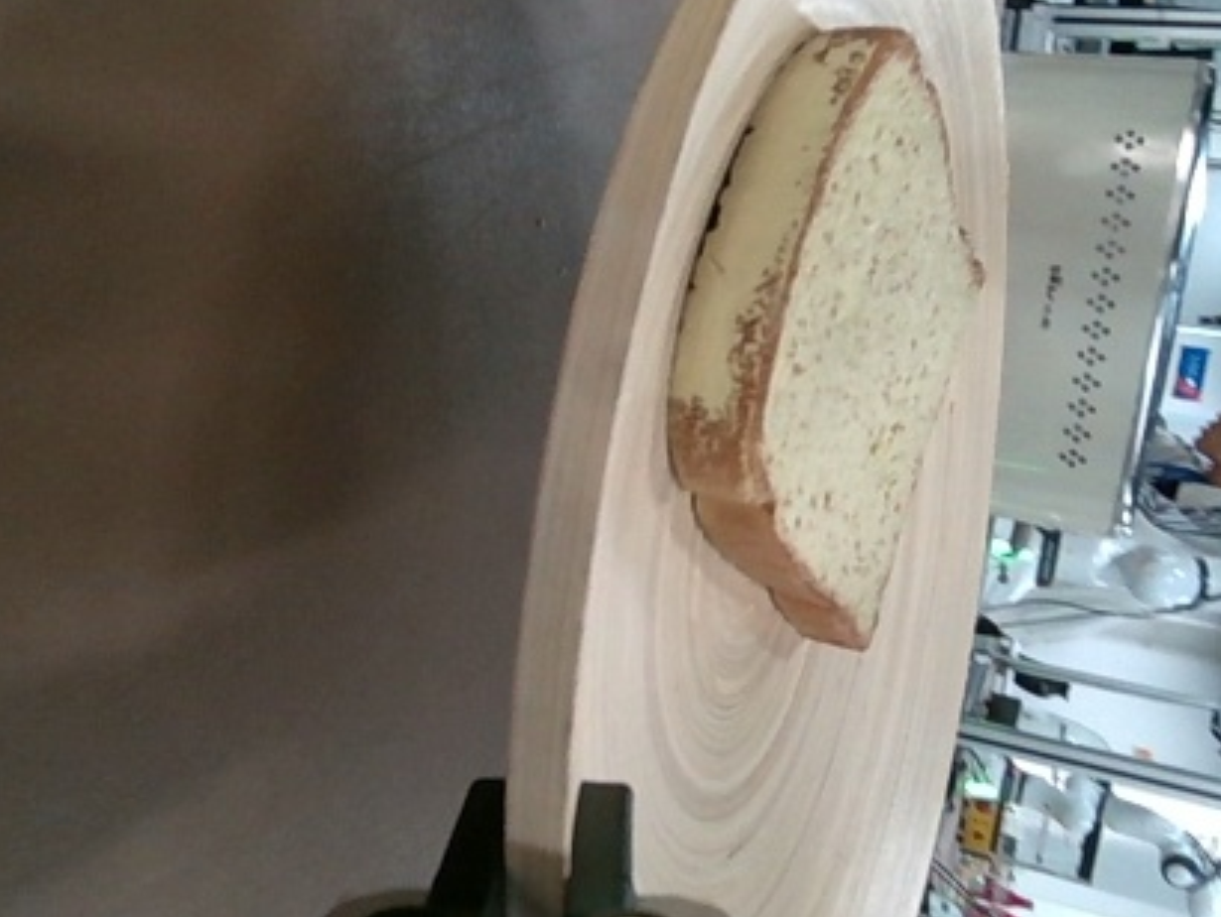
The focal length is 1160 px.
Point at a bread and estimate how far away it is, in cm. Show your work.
Position in the image: (835, 281)
Edge pixels: (745, 573), (910, 39)
Size in pixels = sqrt((910 - 745)^2 + (573 - 39)^2) = 559 px
Real size: about 9.6 cm
Depth = focal length * real size / size in pixels = 1160 * 9.6 / 559 = 19.9 cm
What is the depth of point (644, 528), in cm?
17.3
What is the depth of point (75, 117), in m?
0.16
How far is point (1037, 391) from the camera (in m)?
0.58
